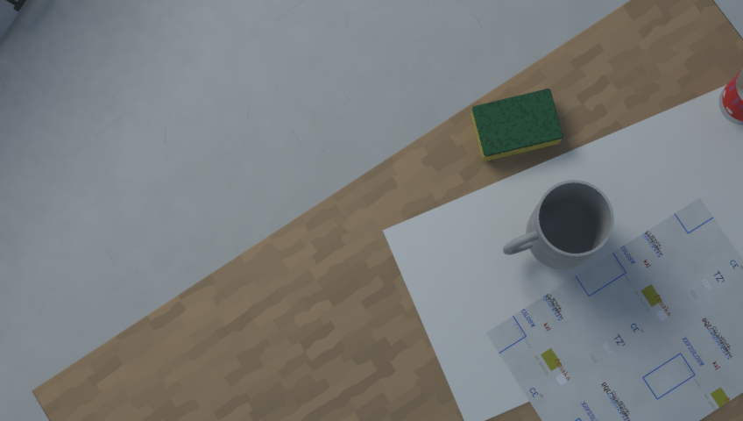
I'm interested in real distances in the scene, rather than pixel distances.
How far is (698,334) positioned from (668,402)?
0.085 m

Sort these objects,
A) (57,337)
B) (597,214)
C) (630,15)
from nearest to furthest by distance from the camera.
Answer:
(597,214) → (630,15) → (57,337)

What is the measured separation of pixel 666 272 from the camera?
1268 mm

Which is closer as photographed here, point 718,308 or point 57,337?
point 718,308

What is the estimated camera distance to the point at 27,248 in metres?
1.987

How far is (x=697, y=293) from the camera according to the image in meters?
1.263

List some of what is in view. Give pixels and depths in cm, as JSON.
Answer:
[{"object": "mug", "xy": [566, 225], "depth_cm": 127.8}]

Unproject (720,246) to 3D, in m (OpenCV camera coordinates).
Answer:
(0.405, 0.041, 1.271)

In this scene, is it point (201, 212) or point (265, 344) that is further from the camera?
point (201, 212)

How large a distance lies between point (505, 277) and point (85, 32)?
1.124m

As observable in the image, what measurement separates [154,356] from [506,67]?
0.991 meters

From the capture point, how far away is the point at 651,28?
1.323m

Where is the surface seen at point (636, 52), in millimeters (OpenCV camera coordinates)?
(319, -190, 1319)

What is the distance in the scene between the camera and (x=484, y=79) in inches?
79.19

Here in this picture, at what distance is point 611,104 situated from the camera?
1.308 m

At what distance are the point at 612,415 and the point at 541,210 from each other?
246mm

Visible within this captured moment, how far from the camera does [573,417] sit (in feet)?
4.077

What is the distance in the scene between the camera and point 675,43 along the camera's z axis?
131.9 cm
